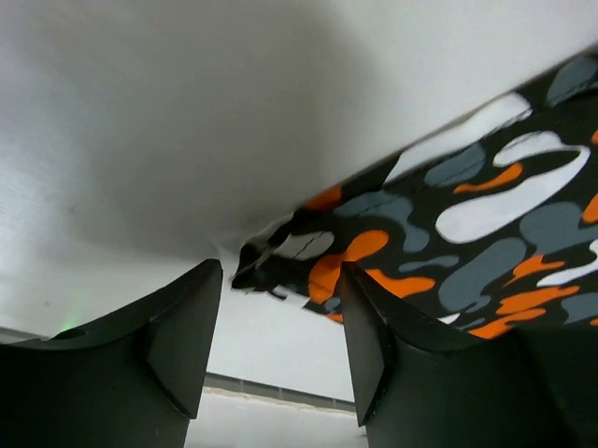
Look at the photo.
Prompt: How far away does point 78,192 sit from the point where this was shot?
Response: It's 0.118 meters away.

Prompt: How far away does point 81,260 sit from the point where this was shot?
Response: It's 0.150 meters away.

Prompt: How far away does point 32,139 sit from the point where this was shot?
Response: It's 0.101 meters away.

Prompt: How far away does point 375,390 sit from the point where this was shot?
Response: It's 0.088 meters away.

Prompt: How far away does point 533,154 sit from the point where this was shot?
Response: It's 0.114 meters away.

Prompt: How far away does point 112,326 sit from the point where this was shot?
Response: It's 0.081 meters away.

